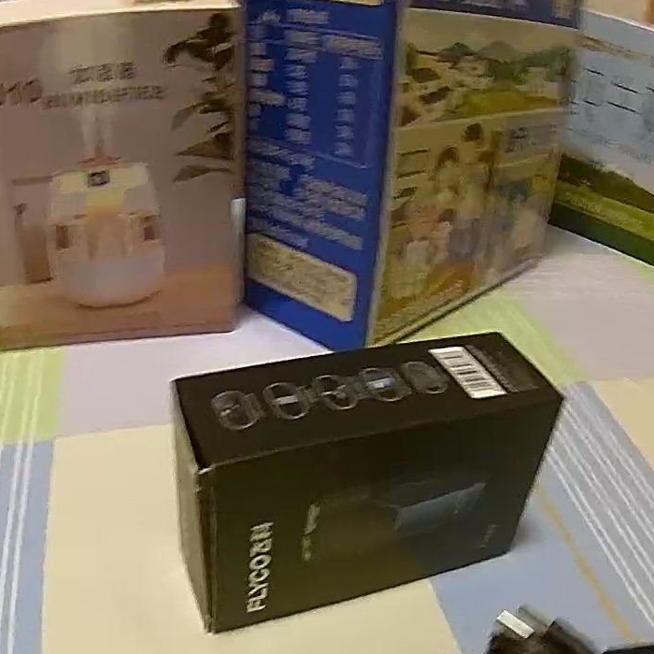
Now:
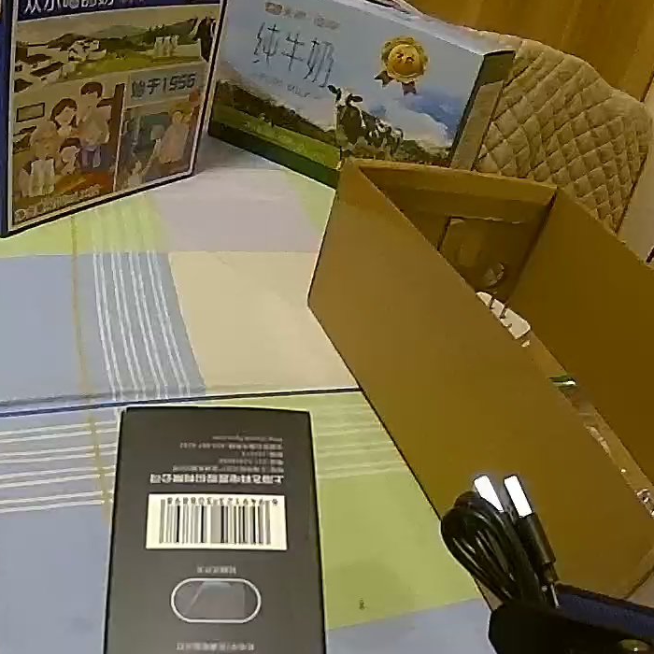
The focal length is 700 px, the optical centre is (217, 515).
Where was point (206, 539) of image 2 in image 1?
out of view
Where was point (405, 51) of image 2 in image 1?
out of view
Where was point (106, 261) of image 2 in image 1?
hidden
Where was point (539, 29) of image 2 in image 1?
out of view
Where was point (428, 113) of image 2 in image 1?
out of view
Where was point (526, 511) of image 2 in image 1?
out of view
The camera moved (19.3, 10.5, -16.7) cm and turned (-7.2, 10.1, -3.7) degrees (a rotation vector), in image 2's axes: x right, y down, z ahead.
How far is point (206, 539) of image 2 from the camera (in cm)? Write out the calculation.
In image 1: out of view, so can't triangulate
Depth: about 13.6 cm
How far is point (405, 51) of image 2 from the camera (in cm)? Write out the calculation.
In image 1: out of view, so can't triangulate
Depth: about 52.5 cm
